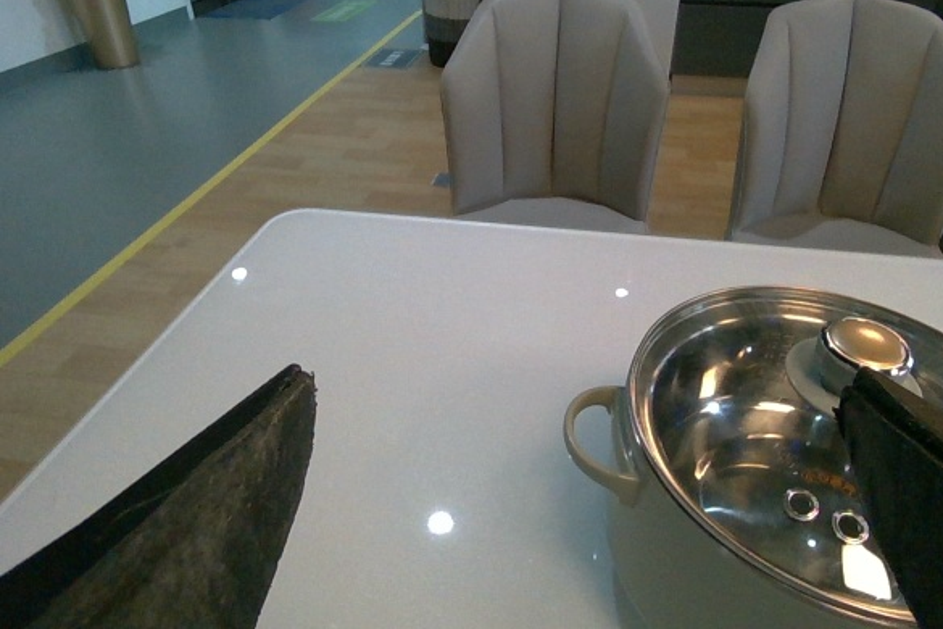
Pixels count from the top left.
Using the camera on the wrist, should the hand be nudged up or down to point right at the pot at (677, 565)? Tell me briefly.

Down, toward the pot at (677, 565).

Sideways, where's the pot at (677, 565) compared to the fingertips (centimetres)? A rough figure will do. Tell me briefly.

Roughly 8 cm right.

How far forward along the gripper's pointing direction does the pot at (677, 565) sit relative to the gripper's fingertips (centimetres)? A rough figure will do. Tell me briefly.

Estimated 13 cm.

